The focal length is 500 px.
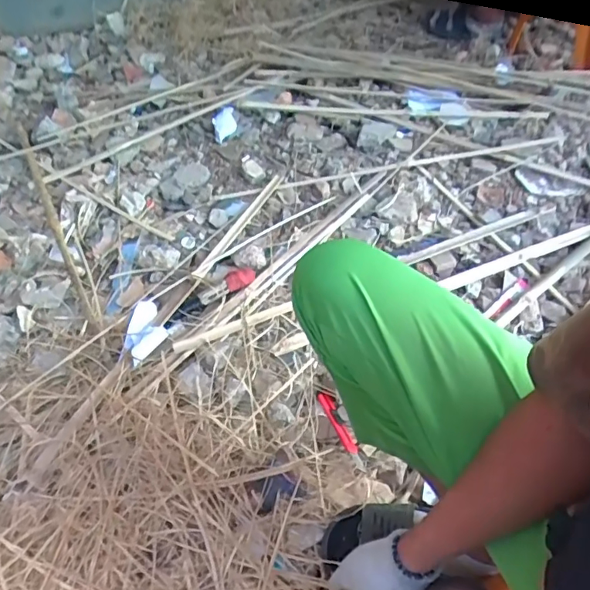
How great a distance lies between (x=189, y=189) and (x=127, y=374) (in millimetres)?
577

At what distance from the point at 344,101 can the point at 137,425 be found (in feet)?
3.670

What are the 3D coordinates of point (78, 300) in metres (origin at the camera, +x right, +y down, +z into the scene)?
(-0.486, 0.011, 1.118)

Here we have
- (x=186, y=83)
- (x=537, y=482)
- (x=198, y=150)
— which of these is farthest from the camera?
(x=186, y=83)

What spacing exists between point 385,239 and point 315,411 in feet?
1.389

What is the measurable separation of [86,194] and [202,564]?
983 mm

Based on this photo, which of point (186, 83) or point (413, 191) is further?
point (186, 83)

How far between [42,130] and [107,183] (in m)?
0.348

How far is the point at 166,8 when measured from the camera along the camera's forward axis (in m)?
2.173

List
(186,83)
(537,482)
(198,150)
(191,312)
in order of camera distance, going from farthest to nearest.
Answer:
(186,83) > (198,150) > (191,312) > (537,482)

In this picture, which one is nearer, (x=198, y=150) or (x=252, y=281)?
(x=252, y=281)

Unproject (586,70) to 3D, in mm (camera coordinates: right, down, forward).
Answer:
(856, -659, 1457)

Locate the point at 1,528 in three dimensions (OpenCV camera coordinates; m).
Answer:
(-0.463, 0.369, 0.788)

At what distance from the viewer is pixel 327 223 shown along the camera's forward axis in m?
1.167

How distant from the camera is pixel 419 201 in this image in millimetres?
1161

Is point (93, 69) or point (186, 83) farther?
point (93, 69)

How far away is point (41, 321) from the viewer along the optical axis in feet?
3.550

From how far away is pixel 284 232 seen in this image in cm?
116.4

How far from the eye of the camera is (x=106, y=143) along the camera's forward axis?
4.940ft

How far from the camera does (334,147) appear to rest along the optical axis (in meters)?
1.349

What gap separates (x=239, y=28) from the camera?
1972mm

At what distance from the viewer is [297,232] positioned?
114.0cm

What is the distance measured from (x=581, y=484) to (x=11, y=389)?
0.974 m
